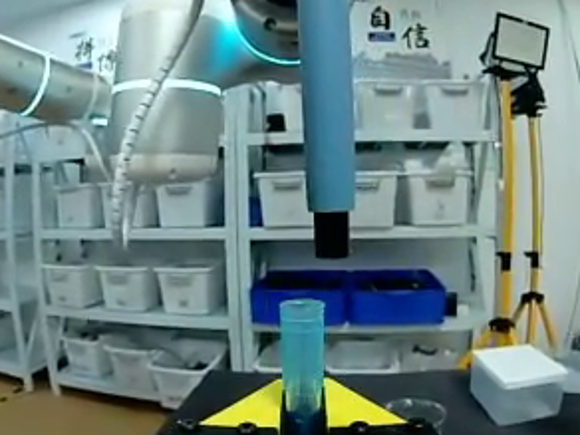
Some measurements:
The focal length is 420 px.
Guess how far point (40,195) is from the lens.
205.7 cm.

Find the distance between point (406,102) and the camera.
177.3 cm.

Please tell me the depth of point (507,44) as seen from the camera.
143.5 cm.

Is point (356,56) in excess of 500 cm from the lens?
No.

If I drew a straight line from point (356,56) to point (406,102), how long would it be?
69.1 cm.

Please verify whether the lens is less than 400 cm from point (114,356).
Yes.

